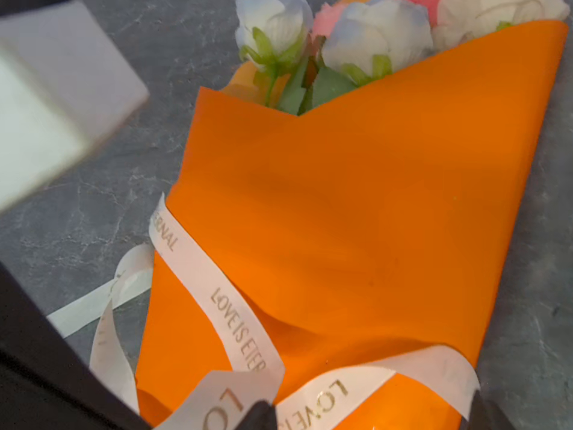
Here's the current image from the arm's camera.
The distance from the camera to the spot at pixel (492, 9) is 242 millimeters.
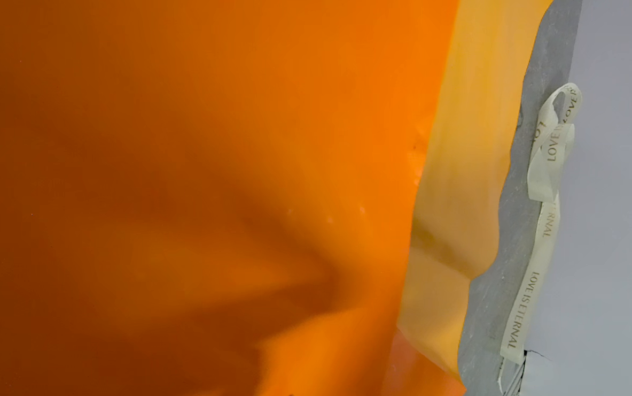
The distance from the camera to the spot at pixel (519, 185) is 382 millimeters.
